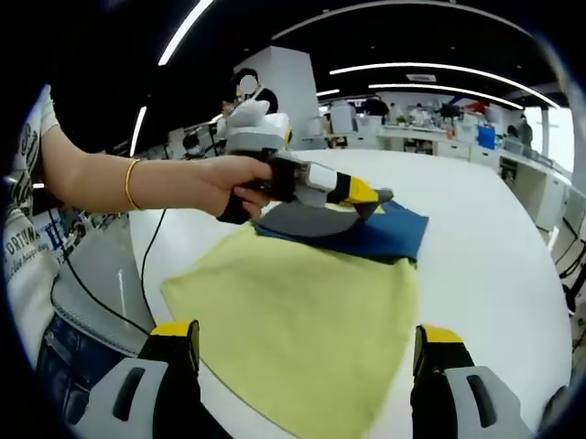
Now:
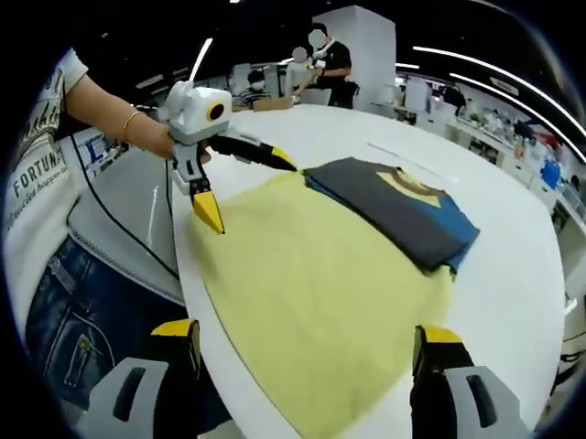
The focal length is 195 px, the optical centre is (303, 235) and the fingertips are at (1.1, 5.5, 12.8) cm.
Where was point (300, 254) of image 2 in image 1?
[268, 295]
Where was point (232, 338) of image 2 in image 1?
[227, 384]
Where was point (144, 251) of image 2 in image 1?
[122, 323]
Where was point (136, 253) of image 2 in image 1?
[116, 326]
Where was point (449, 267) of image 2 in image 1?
[407, 258]
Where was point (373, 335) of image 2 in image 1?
[354, 342]
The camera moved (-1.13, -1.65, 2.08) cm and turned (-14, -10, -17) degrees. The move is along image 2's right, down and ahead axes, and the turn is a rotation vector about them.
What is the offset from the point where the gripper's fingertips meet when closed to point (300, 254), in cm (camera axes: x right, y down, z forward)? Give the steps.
Same point in image 1: (268, 295)
Lens distortion: too large to triangulate
Estimated depth ≈ 23.3 cm
Right of the camera = (x - centre x) × depth / focal length = (300 - 303) × 23.3 / 195 = -0.4 cm
Down from the camera = (y - centre y) × depth / focal length = (254 - 235) × 23.3 / 195 = 2.3 cm
Offset = (right, down, depth) - fingertips = (-0.4, 2.3, 23.3) - (1.1, 5.5, 12.8) = (-1.5, -3.2, 10.5) cm
Between the fingers? no
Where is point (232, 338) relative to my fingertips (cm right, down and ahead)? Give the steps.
Same point in image 1: (227, 384)
Lens distortion: too large to triangulate
Estimated depth ≈ 16.0 cm
Right of the camera ≈ -6.9 cm
Down from the camera ≈ 10.0 cm
Offset = (right, down, depth) - fingertips = (-6.9, 10.0, 16.0) - (1.1, 5.5, 12.8) = (-8.0, 4.5, 3.2) cm
Between the fingers? no
